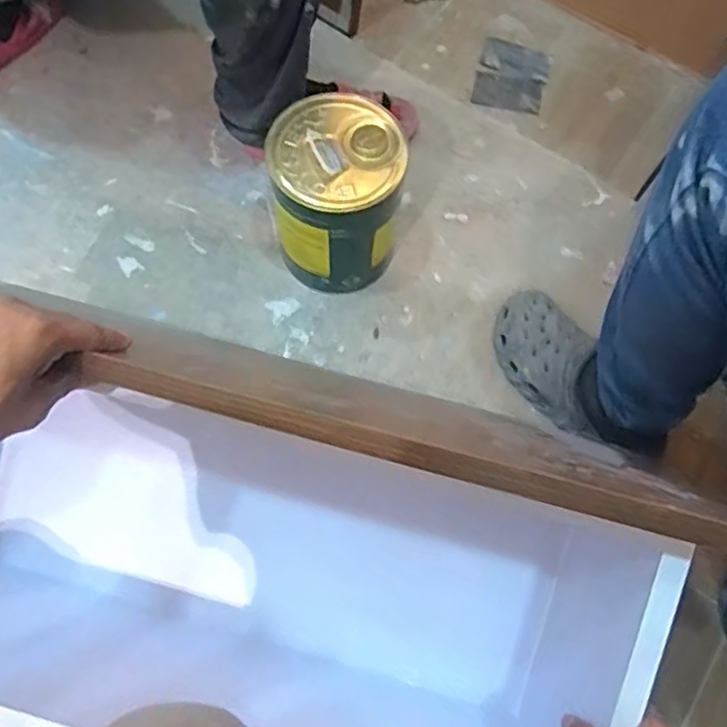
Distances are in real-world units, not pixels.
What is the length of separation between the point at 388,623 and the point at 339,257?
46.3 cm

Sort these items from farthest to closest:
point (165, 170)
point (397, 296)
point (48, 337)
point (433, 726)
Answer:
point (165, 170) → point (397, 296) → point (433, 726) → point (48, 337)

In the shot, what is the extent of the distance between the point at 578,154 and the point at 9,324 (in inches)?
35.83

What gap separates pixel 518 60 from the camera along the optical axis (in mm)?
1023

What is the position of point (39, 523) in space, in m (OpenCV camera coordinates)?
(-0.377, 0.187, 0.713)

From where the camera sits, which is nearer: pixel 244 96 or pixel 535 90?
pixel 244 96

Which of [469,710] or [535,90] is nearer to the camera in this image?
[469,710]

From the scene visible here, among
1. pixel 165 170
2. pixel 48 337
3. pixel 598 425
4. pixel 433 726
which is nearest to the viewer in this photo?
pixel 48 337

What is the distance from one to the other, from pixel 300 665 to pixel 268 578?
0.098 meters

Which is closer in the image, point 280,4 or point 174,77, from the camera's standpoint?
point 280,4

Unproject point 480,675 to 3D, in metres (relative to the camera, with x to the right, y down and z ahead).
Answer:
(0.127, 0.340, 0.667)

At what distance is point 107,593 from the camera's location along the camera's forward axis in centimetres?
69.8

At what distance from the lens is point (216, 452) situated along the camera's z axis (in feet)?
2.212

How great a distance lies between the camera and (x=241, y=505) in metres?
0.691

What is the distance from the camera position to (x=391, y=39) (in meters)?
1.039

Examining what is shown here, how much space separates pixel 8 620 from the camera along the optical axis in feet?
2.038

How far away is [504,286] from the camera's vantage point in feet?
2.883

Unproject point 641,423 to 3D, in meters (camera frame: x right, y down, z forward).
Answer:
(0.302, 0.065, 0.665)

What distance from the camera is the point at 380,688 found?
662 mm

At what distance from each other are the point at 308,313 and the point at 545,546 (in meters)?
0.429

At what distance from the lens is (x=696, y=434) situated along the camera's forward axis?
2.566 feet

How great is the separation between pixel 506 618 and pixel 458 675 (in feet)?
0.278

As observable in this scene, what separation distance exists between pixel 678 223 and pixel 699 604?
19.28 inches
